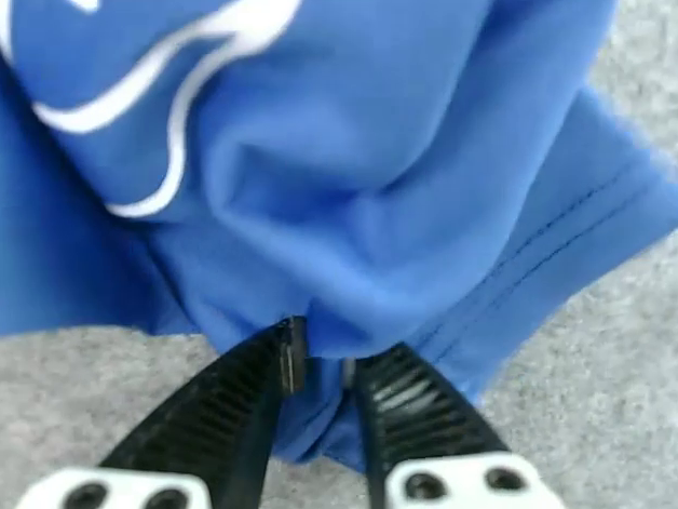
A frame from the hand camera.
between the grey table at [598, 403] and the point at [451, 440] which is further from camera The grey table at [598, 403].
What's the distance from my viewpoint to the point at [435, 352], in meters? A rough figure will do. Around 0.12 meters.
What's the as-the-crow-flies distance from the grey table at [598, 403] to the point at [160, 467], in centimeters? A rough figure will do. Around 11 centimeters.
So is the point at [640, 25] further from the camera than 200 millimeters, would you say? No.
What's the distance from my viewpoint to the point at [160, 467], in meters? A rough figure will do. Around 0.08 meters.
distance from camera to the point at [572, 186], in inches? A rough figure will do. Around 5 inches.
